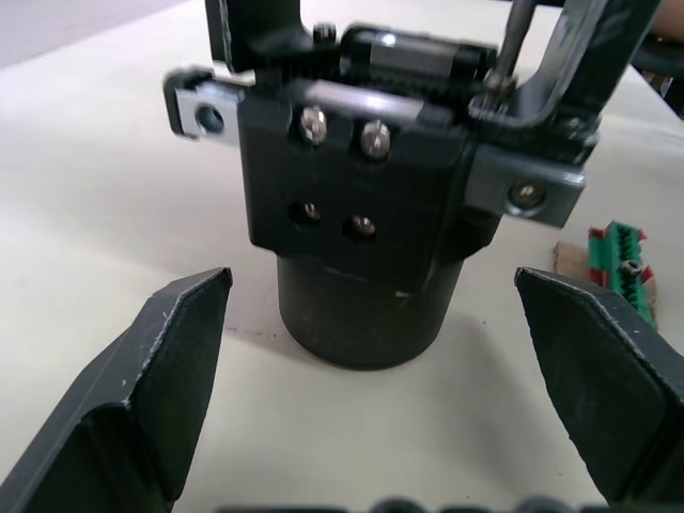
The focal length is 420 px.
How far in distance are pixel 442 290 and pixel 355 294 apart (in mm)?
22

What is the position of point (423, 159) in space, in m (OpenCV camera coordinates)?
(0.012, -0.014, 0.061)

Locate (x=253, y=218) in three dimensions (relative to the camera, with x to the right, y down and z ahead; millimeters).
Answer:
(-16, -7, 77)

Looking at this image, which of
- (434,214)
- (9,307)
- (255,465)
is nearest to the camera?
(434,214)

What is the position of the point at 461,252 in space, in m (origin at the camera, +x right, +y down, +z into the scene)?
(0.024, 0.000, 0.084)

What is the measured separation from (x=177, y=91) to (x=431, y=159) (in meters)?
0.051

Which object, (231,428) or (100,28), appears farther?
(100,28)

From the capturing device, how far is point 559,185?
2.44 inches

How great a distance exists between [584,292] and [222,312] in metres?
0.079

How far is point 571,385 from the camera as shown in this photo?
0.077 meters

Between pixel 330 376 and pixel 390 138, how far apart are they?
0.213 feet

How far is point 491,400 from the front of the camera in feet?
0.334

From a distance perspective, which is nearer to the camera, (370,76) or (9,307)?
(370,76)

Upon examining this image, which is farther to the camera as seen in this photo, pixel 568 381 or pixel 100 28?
pixel 100 28

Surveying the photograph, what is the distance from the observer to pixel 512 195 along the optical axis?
0.066 meters

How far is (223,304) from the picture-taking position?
0.104m

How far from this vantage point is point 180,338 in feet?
0.236

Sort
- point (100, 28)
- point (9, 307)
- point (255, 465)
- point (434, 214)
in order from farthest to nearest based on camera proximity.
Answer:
point (100, 28), point (9, 307), point (255, 465), point (434, 214)

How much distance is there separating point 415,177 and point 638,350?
4.2 centimetres

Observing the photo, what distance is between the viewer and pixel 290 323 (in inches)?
4.28

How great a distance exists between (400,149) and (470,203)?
0.016m

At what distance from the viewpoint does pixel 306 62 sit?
0.088 meters

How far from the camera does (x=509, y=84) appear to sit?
0.068m
